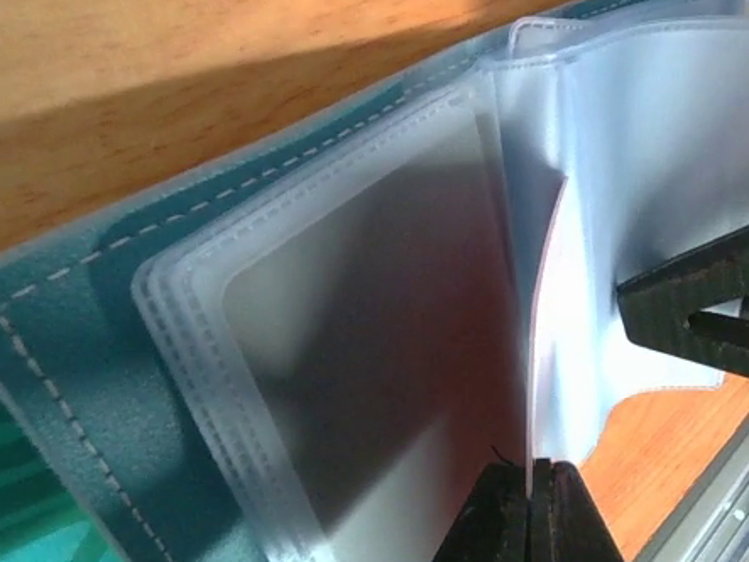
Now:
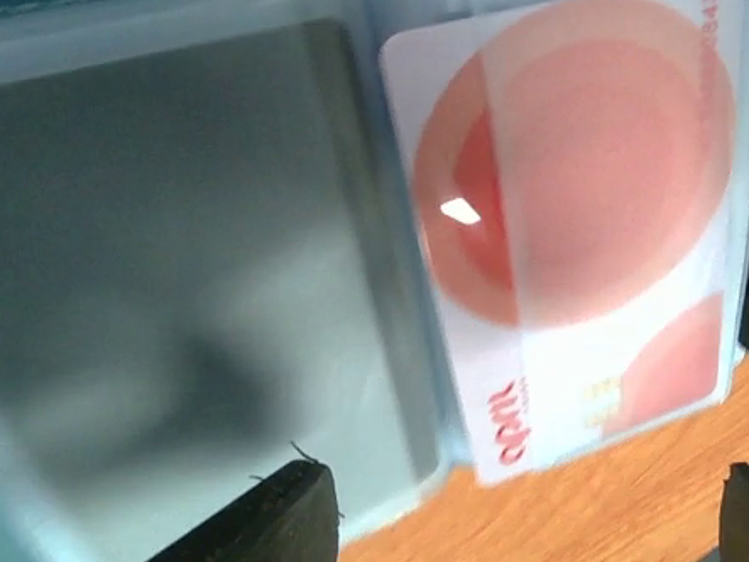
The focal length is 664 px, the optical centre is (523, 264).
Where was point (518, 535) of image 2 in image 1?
hidden
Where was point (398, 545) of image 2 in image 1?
hidden
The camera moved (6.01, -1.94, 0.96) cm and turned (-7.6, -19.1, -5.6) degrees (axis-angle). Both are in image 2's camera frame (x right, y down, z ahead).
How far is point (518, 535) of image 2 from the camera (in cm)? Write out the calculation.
Same point in image 1: hidden, so can't triangulate
Depth ≈ 16.9 cm
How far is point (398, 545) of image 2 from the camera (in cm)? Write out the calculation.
Same point in image 1: hidden, so can't triangulate
Depth ≈ 14.9 cm
